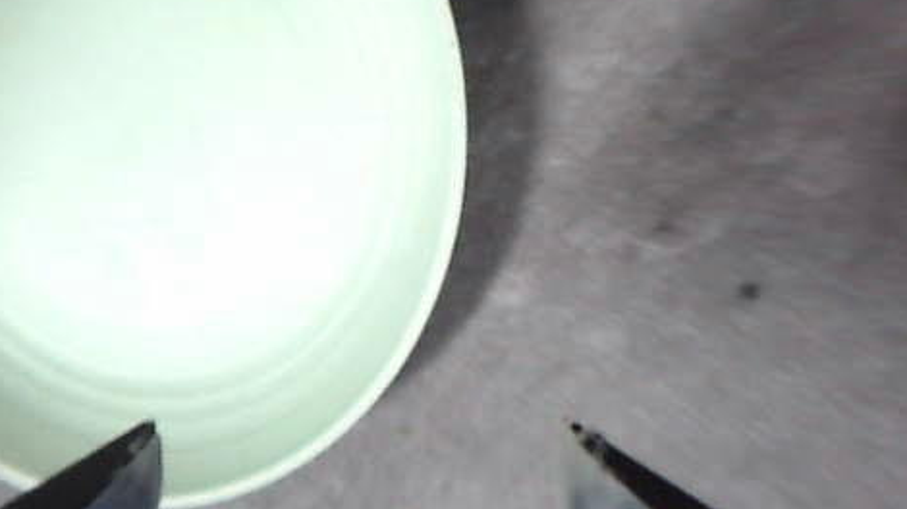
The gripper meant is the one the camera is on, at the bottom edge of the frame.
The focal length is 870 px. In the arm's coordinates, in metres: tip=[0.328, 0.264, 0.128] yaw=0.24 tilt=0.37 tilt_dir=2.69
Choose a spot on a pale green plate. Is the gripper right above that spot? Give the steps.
Pale green plate: at (110, 145)
Where the gripper would land: (495, 339)
Offset right in the picture ≈ -0.108 m
Offset up in the picture ≈ 0.048 m
Picture right, in the arm's axes = (cos(yaw), sin(yaw)) = (cos(0.24), sin(0.24)) = (0.971, 0.238)
Picture up, in the arm's axes = (-sin(yaw), cos(yaw)) = (-0.238, 0.971)
Move = offset right × picture right + offset up × picture up = -0.108 × (0.971, 0.238) + 0.048 × (-0.238, 0.971) = (-0.116, 0.021) m
New position = tip + move = (0.328, 0.264) + (-0.116, 0.021) = (0.212, 0.285) m
Length of the move = √((-0.116)² + 0.021²) = 0.118 m
Lined up (within 0.02 m)? 0.118 ≥ 0.02, so no
